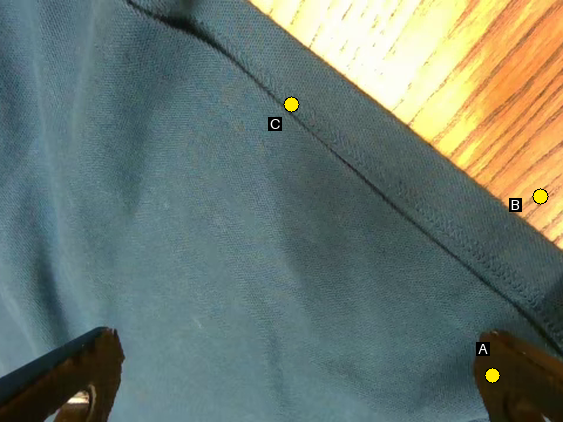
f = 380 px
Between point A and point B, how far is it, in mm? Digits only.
73

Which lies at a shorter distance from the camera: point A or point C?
point A

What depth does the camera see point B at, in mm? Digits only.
128

